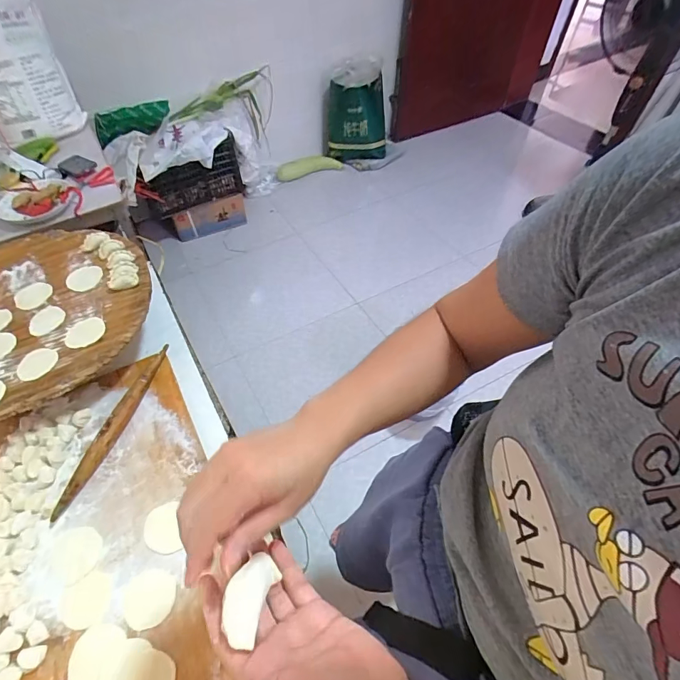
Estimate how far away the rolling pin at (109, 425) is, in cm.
68.8
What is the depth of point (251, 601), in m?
0.267
